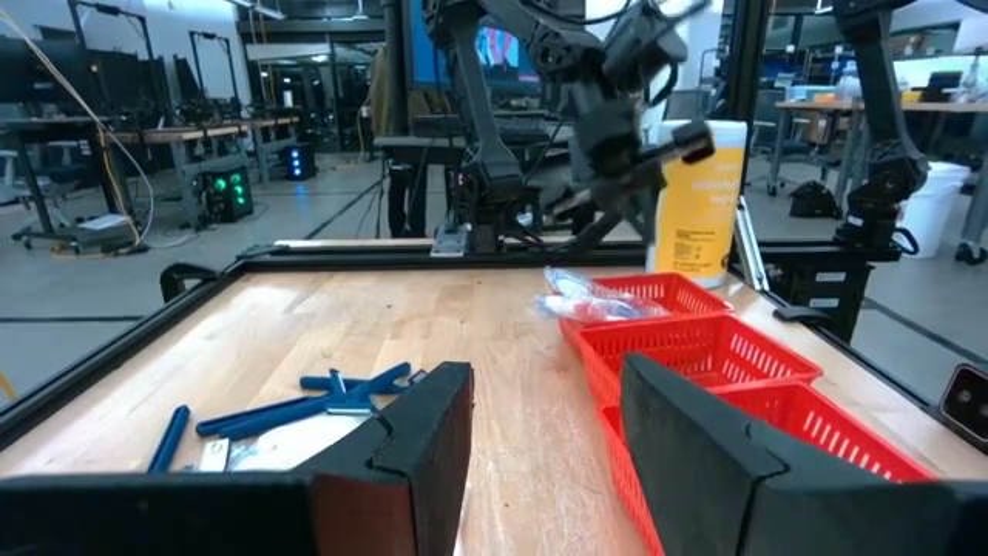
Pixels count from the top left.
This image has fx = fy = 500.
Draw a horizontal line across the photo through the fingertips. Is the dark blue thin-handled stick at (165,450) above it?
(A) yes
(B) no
(B) no
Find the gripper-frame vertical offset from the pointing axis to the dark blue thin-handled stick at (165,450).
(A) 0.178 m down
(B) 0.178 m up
(A) 0.178 m down
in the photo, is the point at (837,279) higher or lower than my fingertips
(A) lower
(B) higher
(B) higher
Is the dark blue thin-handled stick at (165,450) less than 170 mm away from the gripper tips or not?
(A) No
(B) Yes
(A) No
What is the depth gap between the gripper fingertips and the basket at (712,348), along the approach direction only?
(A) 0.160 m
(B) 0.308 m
(B) 0.308 m
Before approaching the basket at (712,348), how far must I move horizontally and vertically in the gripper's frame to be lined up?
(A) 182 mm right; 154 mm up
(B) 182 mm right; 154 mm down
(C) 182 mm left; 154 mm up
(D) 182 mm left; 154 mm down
(B) 182 mm right; 154 mm down
